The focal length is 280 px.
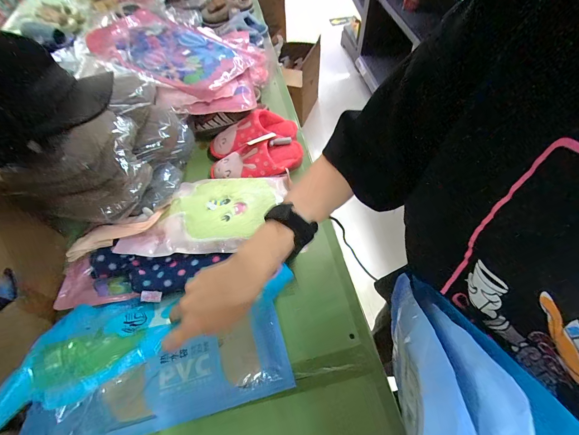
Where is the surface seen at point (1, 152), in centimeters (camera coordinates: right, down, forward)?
(-40.0, -9.1, 39.2)

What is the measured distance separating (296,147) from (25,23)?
1.231 metres

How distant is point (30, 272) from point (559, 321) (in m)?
0.749

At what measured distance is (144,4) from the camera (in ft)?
2.792

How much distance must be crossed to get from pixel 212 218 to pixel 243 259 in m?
0.213

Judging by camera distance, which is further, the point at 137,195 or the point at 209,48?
the point at 209,48

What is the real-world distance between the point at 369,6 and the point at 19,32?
5.974 feet

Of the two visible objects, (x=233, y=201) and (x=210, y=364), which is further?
(x=233, y=201)

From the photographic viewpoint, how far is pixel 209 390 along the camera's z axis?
417 millimetres

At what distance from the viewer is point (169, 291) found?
46.1 centimetres

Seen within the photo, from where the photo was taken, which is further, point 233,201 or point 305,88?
point 305,88

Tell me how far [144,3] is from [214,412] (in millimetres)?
1079

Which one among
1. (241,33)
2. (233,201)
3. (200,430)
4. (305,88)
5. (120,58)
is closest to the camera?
(200,430)

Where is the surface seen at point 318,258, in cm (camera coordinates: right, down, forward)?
(5.0, 7.1, 48.1)

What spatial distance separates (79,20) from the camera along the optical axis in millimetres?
1071

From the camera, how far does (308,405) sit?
0.405 metres

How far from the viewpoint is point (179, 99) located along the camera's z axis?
612 mm

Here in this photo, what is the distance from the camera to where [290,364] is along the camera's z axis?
17.06 inches

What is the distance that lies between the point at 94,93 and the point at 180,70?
236 mm

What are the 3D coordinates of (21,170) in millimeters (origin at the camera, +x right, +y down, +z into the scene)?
(-390, -69, 410)

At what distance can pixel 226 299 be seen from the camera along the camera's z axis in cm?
30.1

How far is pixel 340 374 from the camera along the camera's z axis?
1.379 ft

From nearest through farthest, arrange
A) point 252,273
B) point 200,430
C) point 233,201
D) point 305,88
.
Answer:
1. point 252,273
2. point 200,430
3. point 233,201
4. point 305,88
